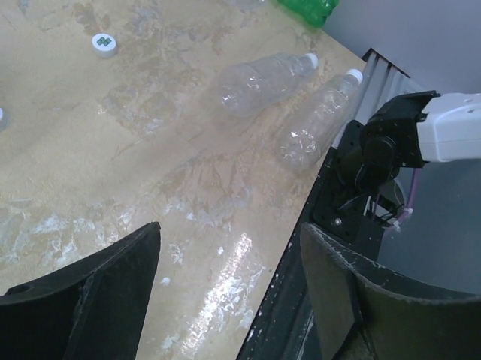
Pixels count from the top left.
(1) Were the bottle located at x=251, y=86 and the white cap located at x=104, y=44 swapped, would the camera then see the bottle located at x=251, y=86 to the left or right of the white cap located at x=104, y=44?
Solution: left
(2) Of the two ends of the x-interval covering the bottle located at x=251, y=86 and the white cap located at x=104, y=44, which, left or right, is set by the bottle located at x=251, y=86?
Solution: right
